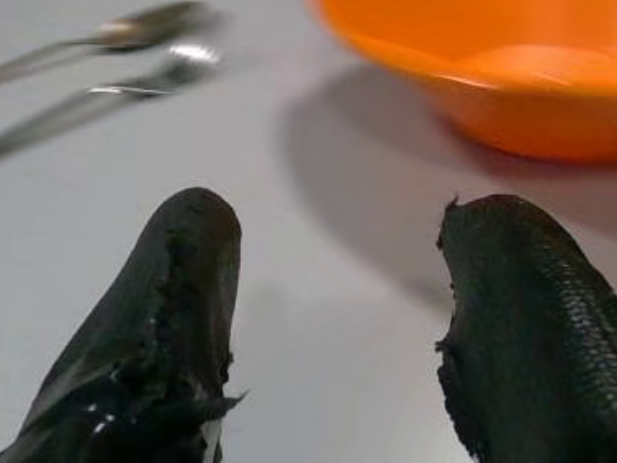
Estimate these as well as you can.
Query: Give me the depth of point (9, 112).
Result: roughly 31.2 centimeters
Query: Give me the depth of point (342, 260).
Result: roughly 21.1 centimeters
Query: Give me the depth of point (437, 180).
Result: roughly 23.6 centimeters
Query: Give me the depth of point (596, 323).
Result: roughly 6.6 centimeters
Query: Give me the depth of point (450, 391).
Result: roughly 8.9 centimeters
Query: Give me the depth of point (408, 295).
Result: roughly 19.6 centimeters
